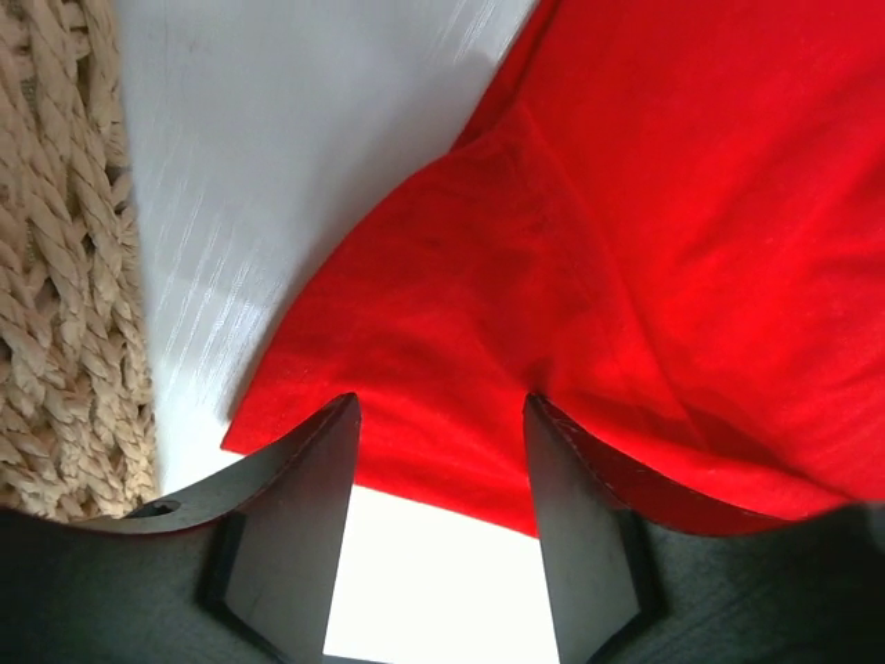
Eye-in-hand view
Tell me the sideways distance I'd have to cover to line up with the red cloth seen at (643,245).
right by 55 mm
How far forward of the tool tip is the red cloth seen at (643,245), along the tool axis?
30 mm
